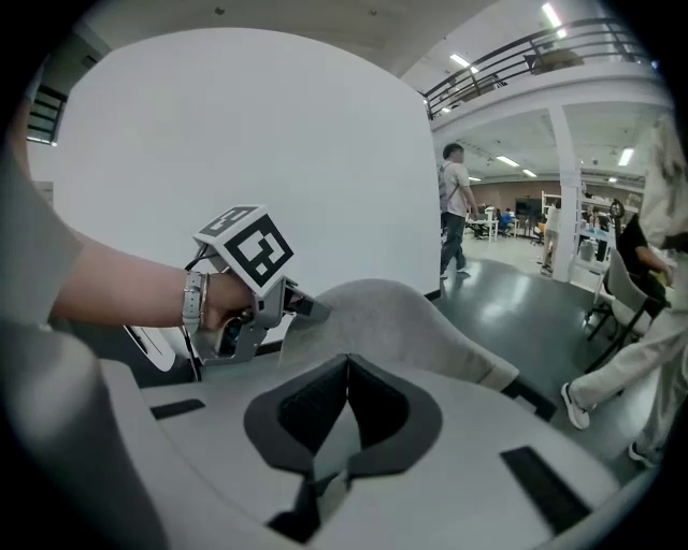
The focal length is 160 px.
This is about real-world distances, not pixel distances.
(1) distance from the spot at (295, 275) to the spot at (449, 235)? No need to be exact.
Solution: Straight line: 191 centimetres.
(2) distance from the spot at (264, 136) to the spot at (420, 187)? No need to be exact.
Solution: Straight line: 126 centimetres.
(3) distance from the spot at (378, 139) to the spot at (357, 208)? No need to be exact.
Solution: Straight line: 59 centimetres.
(4) What's the camera depth reading for the spot at (420, 187)? No need to be exact.
Solution: The camera is 127 centimetres from the spot at (420, 187).
(5) the depth at the spot at (264, 136)? No need to be exact.
Solution: 78 centimetres, roughly.
